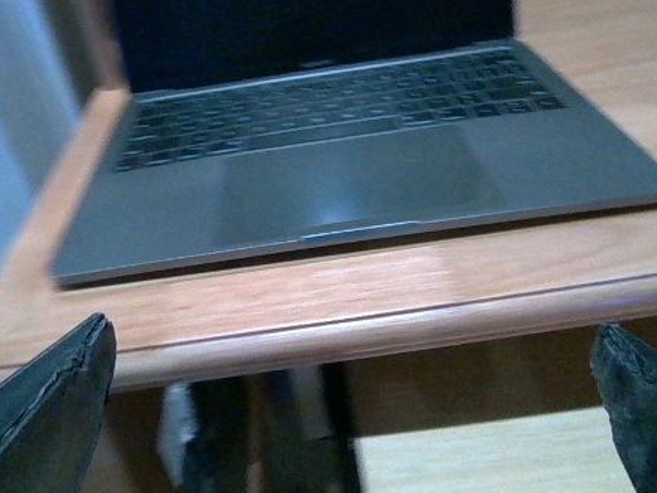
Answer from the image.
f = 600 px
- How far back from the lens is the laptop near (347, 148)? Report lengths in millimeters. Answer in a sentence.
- It's about 344 mm away.
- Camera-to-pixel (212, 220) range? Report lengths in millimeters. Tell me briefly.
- Roughly 300 mm.
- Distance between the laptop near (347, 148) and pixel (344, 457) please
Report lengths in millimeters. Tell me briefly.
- Roughly 167 mm.
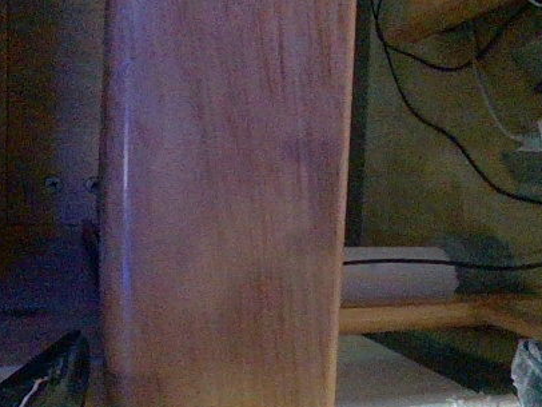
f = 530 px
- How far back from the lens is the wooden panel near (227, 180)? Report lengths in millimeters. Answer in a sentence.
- It's about 91 mm away.
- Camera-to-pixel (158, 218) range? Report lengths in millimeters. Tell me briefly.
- Roughly 88 mm.
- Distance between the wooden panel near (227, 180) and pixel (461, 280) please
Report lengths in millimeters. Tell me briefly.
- Roughly 794 mm.
